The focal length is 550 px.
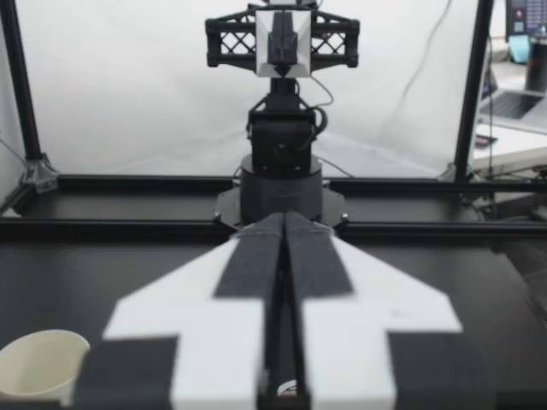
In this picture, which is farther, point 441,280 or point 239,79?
point 239,79

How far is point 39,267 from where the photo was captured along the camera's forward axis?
2.325ft

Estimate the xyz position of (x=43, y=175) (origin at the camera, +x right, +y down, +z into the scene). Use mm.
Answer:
(-424, -46, 933)

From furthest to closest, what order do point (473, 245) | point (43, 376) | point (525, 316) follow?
1. point (473, 245)
2. point (525, 316)
3. point (43, 376)

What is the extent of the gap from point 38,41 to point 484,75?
0.72m

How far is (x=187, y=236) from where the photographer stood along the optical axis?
781 mm

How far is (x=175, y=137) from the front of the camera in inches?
36.89

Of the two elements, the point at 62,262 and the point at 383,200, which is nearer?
the point at 62,262

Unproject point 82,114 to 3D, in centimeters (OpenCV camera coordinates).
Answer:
(-35.0, -14.7, 91.7)

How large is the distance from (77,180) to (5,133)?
0.13 meters

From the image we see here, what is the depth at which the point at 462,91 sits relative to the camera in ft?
2.97

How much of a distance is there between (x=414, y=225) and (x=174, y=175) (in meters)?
0.41

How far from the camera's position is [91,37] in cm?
86.2

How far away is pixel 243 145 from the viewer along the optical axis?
944 mm

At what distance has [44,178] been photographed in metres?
0.93

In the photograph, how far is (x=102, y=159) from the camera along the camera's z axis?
952 mm

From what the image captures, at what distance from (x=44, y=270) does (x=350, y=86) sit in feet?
1.77

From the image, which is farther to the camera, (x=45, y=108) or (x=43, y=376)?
(x=45, y=108)

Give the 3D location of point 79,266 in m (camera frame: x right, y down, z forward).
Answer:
(-0.275, 0.085, 0.710)

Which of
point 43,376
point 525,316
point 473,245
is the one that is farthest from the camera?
point 473,245

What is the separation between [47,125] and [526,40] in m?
1.30

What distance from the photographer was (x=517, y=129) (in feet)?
3.77

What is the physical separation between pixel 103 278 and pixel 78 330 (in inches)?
3.97
